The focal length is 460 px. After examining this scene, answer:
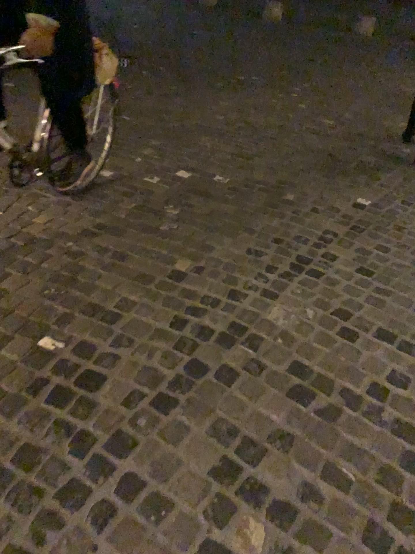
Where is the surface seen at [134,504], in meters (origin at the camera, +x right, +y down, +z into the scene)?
(-0.20, 0.63, 1.25)

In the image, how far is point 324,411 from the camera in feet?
5.27

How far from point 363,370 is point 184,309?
77 centimetres

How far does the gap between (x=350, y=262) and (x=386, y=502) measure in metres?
1.40

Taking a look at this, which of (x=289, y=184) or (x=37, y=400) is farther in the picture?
(x=289, y=184)

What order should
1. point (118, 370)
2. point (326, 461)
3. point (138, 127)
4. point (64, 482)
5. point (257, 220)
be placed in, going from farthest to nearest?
point (138, 127)
point (257, 220)
point (118, 370)
point (326, 461)
point (64, 482)

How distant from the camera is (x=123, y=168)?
3275mm

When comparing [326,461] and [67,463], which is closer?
[67,463]

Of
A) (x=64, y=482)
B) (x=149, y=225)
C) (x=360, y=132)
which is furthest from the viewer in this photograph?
(x=360, y=132)

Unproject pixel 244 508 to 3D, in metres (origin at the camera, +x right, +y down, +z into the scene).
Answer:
(0.10, 0.66, 1.28)

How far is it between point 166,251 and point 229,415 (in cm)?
107

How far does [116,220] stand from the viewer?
2.60 metres

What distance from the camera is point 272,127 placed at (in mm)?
4582

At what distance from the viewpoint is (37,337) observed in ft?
5.70

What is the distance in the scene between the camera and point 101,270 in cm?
217

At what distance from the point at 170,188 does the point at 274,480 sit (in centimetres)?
213

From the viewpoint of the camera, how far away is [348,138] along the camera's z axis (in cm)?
451

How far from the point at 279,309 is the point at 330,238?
0.86m

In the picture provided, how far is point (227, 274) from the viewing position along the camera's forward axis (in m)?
2.27

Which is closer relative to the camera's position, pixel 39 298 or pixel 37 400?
pixel 37 400

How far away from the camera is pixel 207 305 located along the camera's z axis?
2.05 meters

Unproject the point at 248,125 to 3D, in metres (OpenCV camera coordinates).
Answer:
(0.42, -1.44, 4.57)

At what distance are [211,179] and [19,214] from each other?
4.42ft
